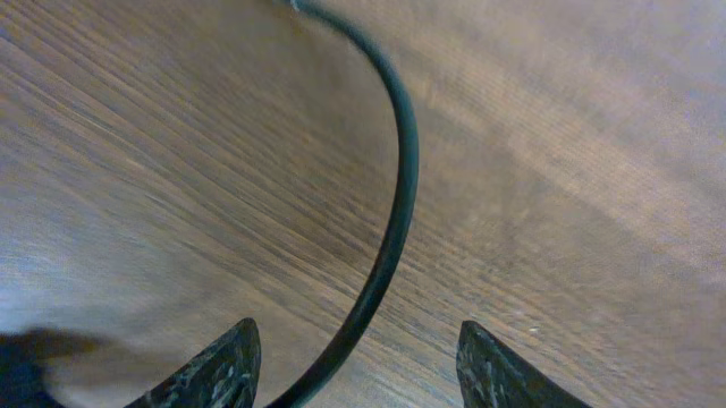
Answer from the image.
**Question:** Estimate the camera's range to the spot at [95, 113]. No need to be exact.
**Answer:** about 0.14 m

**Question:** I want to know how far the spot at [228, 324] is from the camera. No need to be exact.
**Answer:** about 0.13 m

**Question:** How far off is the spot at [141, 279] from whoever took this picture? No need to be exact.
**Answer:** about 0.13 m

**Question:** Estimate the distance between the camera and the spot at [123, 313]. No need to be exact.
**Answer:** about 0.13 m

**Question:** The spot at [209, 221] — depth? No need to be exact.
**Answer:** about 0.14 m

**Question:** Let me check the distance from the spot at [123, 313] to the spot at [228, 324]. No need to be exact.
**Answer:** about 0.04 m

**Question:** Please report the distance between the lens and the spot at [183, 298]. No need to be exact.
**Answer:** about 0.13 m

